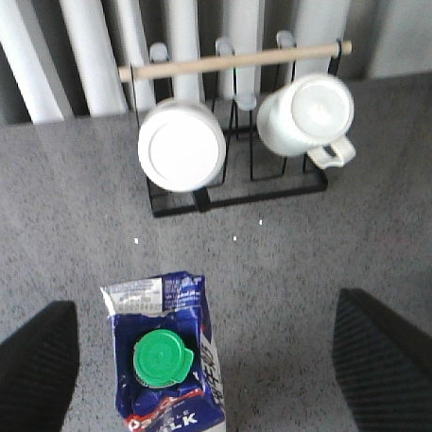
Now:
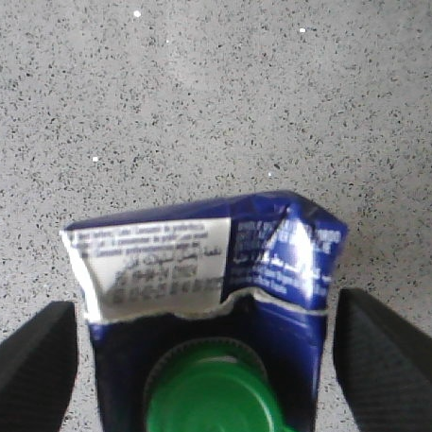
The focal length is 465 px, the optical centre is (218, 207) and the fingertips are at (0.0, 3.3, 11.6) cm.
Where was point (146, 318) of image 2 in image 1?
[131, 314]
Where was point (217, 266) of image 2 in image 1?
[158, 298]
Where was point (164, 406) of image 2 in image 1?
[139, 348]
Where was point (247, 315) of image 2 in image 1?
[172, 320]
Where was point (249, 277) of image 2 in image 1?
[173, 305]
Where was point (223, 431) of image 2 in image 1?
[162, 354]
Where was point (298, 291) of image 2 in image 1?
[189, 301]
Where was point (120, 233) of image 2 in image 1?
[121, 285]
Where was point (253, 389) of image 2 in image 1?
[173, 337]
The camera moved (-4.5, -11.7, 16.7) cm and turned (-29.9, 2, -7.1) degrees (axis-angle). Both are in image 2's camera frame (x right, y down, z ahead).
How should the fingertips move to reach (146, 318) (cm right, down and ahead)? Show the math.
Same point in image 1: (131, 314)
Lens distortion: small
Corrected for the turn = (131, 314) rotated by (29.9, -2, 7.1) degrees = (114, 52)
Parallax in y = 52 - 318 = -266 px
Pixels from centre = 52 - 207 = -155 px
Depth = (focal length * move down - pixels from centre * move ahead) / parallax = (465 * (-11.7) - (-155) * 16.7) / (-266) = (-5440.5 - (-2588.5)) / (-266) = -2852 / (-266) = 10.7 cm
Right of the camera = (x - centre x) * depth / focal length = (146 - 218) * 10.7 / 465 = -1.7 cm
Down from the camera = (y - centre y) * depth / focal length = (318 - 207) * 10.7 / 465 = 2.6 cm
Offset = (right, down, depth) - fingertips = (-1.7, 2.6, 10.7) - (0.0, 3.3, 11.6) = (-1.7, -0.7, -0.9) cm
Between the fingers? yes
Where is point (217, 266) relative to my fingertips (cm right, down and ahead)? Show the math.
Same point in image 1: (158, 298)
Lens distortion: small
Corrected for the turn = (158, 298) rotated by (29.9, -2, 7.1) degrees = (143, 39)
Parallax in y = 39 - 266 = -227 px
Pixels from centre = 39 - 207 = -168 px
Depth = (focal length * move down - pixels from centre * move ahead) / parallax = (465 * (-11.7) - (-168) * 16.7) / (-227) = (-5440.5 - (-2805.6)) / (-227) = -2634.9 / (-227) = 11.6 cm
Right of the camera = (x - centre x) * depth / focal length = (217 - 218) * 11.6 / 465 = 0.0 cm
Down from the camera = (y - centre y) * depth / focal length = (266 - 207) * 11.6 / 465 = 1.5 cm
Offset = (right, down, depth) - fingertips = (0.0, 1.5, 11.6) - (0.0, 3.3, 11.6) = (0.0, -1.8, 0.0) cm
Between the fingers? maybe
